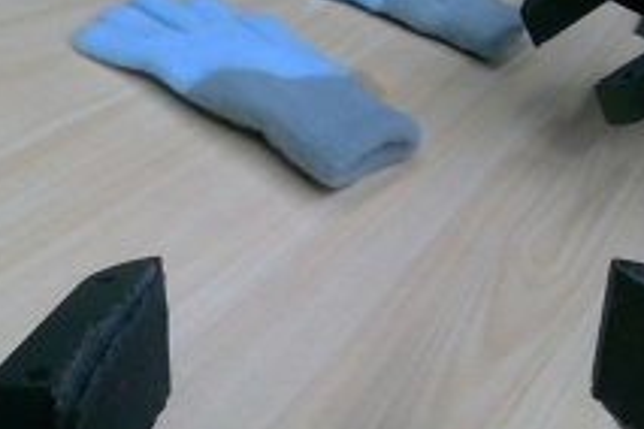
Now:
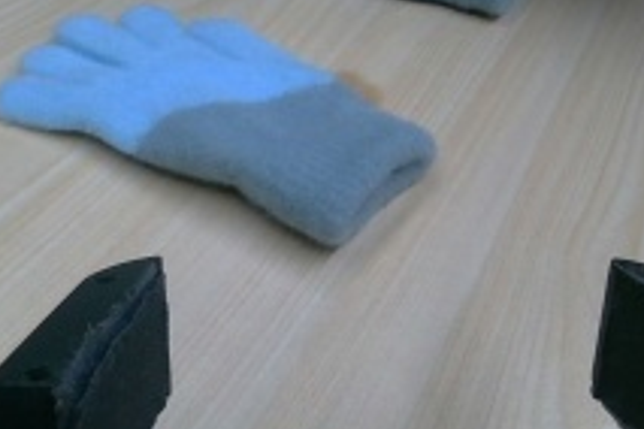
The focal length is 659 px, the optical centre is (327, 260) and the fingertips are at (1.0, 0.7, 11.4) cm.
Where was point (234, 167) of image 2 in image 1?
[264, 114]
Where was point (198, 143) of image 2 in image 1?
[238, 92]
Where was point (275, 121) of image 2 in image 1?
[300, 92]
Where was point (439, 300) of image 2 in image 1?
[405, 243]
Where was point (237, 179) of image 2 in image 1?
[264, 125]
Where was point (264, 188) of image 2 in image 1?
[285, 133]
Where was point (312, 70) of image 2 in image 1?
[334, 65]
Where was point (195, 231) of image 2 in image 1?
[223, 159]
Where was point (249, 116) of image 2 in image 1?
[280, 85]
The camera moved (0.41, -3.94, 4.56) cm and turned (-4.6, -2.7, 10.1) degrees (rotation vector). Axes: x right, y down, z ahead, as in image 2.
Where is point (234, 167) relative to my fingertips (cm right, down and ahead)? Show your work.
Same point in image 1: (264, 114)
Lens distortion: small
Without the rotation = (264, 114) rotated by (4.6, 2.7, -10.1) degrees = (264, 69)
Shift in y = 69 - 167 = -98 px
Pixels from centre = 69 - 260 = -191 px
Depth = (focal length · move down - pixels from centre · move ahead) / shift = (659 · (-3.94) - (-191) · 4.56) / (-98) = (-2596.46 - (-870.96)) / (-98) = -1725.5 / (-98) = 17.6 cm
Right of the camera = (x - centre x) · depth / focal length = (234 - 327) · 17.6 / 659 = -2.5 cm
Down from the camera = (y - centre y) · depth / focal length = (167 - 260) · 17.6 / 659 = -2.5 cm
From the fingertips = (right, down, depth) - fingertips = (-2.5, -2.5, 17.6) - (1.0, 0.7, 11.4) = (-3.5, -3.2, 6.2) cm
If I closed now, would that point be between the fingertips? no
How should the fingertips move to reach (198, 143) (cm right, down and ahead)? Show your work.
Same point in image 1: (238, 92)
Lens distortion: small
Without the rotation = (238, 92) rotated by (4.6, 2.7, -10.1) degrees = (234, 52)
Shift in y = 52 - 143 = -91 px
Pixels from centre = 52 - 260 = -208 px
Depth = (focal length · move down - pixels from centre · move ahead) / shift = (659 · (-3.94) - (-208) · 4.56) / (-91) = (-2596.46 - (-948.48)) / (-91) = -1647.98 / (-91) = 18.1 cm
Right of the camera = (x - centre x) · depth / focal length = (198 - 327) · 18.1 / 659 = -3.5 cm
Down from the camera = (y - centre y) · depth / focal length = (143 - 260) · 18.1 / 659 = -3.2 cm
From the fingertips = (right, down, depth) - fingertips = (-3.5, -3.2, 18.1) - (1.0, 0.7, 11.4) = (-4.5, -3.9, 6.7) cm
If I closed now, would that point be between the fingertips? no
